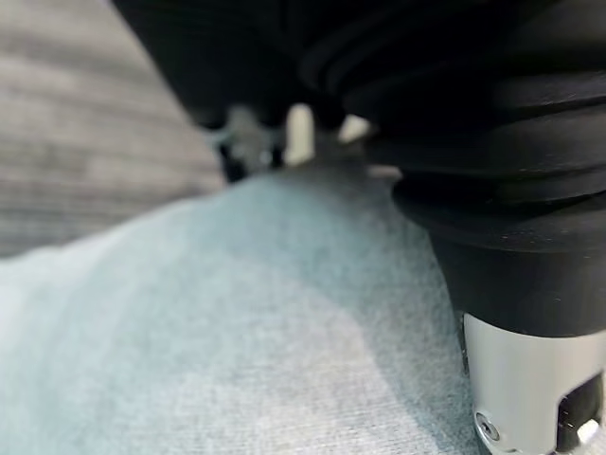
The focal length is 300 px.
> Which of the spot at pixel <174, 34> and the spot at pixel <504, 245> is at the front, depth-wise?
the spot at pixel <504, 245>
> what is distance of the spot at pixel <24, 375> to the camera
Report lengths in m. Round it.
~0.13 m
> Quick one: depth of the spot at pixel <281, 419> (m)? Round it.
~0.10 m
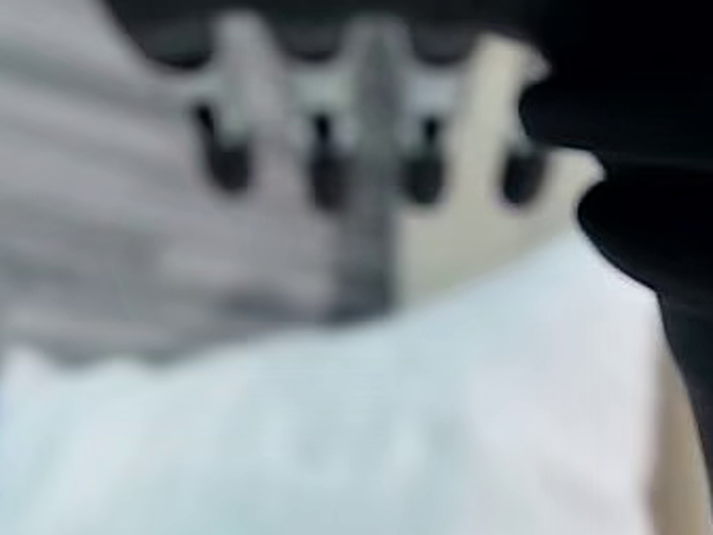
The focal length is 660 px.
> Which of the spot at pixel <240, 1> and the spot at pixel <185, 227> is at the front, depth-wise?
the spot at pixel <240, 1>
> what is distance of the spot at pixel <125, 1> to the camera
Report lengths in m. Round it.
~0.10 m
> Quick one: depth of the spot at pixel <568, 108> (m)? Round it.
~0.07 m
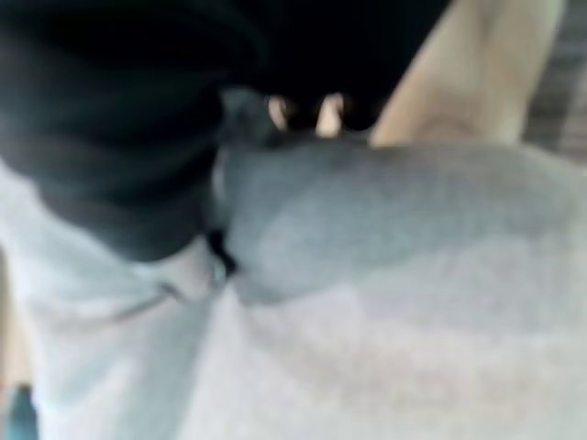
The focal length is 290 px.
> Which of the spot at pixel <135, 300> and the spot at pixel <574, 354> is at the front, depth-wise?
the spot at pixel <574, 354>
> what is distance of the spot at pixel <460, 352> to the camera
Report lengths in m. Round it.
~0.08 m
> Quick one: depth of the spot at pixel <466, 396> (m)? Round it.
~0.08 m
